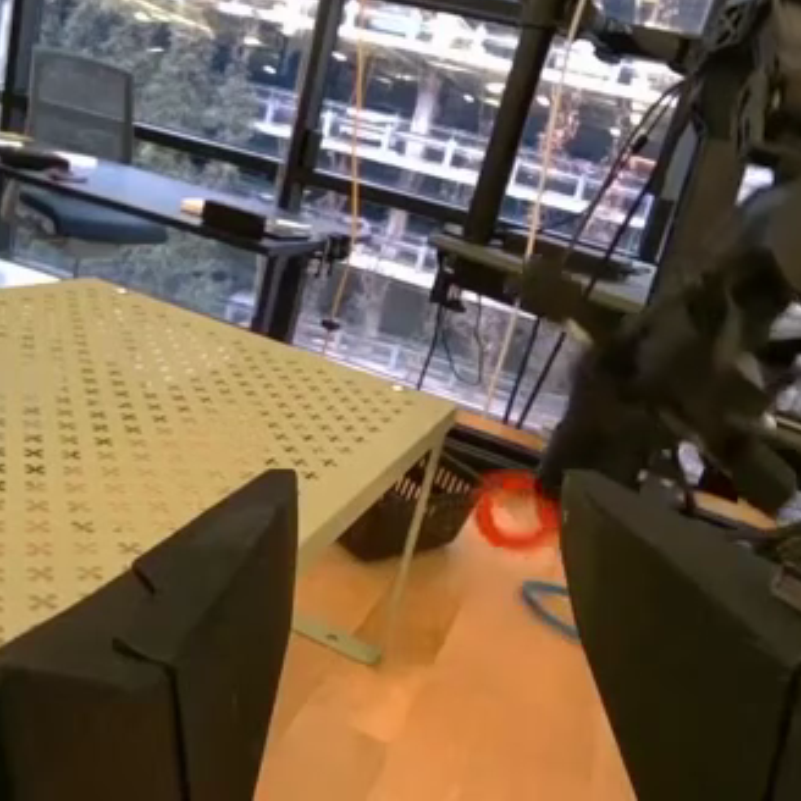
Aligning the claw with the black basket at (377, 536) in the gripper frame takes 0.2 inches to the right and 9.3 inches down.
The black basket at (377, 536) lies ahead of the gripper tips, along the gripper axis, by 14.6 inches.
